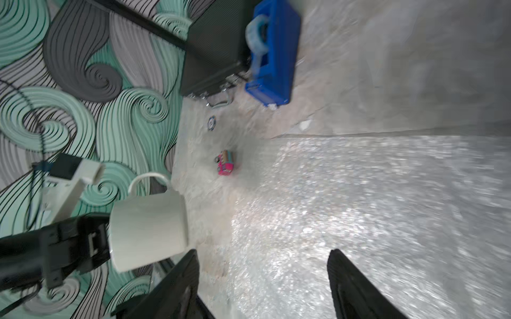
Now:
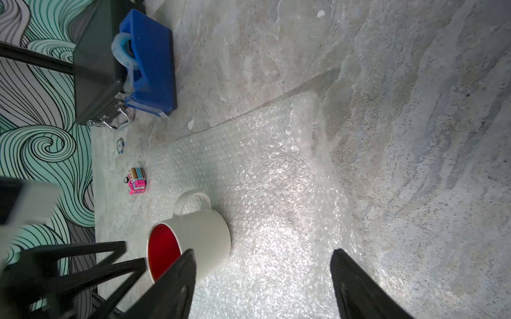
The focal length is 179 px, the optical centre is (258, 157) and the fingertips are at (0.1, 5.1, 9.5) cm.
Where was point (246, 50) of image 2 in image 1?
[420, 55]
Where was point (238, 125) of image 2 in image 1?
[385, 145]
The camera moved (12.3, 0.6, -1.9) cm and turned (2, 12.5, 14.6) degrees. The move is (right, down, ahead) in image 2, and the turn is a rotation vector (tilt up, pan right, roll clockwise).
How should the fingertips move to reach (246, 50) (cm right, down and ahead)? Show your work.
Match in image 1: (420, 55)
Lens distortion: small
Corrected for the turn = (420, 55) rotated by (-2, -12.5, -14.6) degrees = (334, 49)
Disparity in x = 334 - 246 = 88 px
Pixels from centre = 334 - 258 = 76 px
Depth = (focal length * move right - pixels from centre * move ahead) / disparity = (179 * 12.3 - 76 * (-1.9)) / 88 = (2201.7 - (-144.4)) / 88 = 2346.1 / 88 = 26.7 cm
Right of the camera ≈ -1.8 cm
Down from the camera ≈ -15.0 cm
Offset = (right, down, depth) - fingertips = (-1.8, -15.0, 26.7) - (0.1, 5.1, 9.5) = (-1.9, -20.1, 17.2) cm
Would closing now pinch that exact spot? no
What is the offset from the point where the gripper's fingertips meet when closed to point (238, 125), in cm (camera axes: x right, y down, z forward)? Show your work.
Match in image 1: (385, 145)
Lens distortion: small
Corrected for the turn = (385, 145) rotated by (-2, -12.5, -14.6) degrees = (328, 129)
Disparity in x = 328 - 238 = 90 px
Pixels from centre = 328 - 258 = 70 px
Depth = (focal length * move right - pixels from centre * move ahead) / disparity = (179 * 12.3 - 70 * (-1.9)) / 90 = (2201.7 - (-133)) / 90 = 2334.7 / 90 = 25.9 cm
Right of the camera ≈ -3.0 cm
Down from the camera ≈ -4.3 cm
Offset = (right, down, depth) - fingertips = (-3.0, -4.3, 25.9) - (0.1, 5.1, 9.5) = (-3.1, -9.4, 16.4) cm
Would closing now pinch that exact spot? no
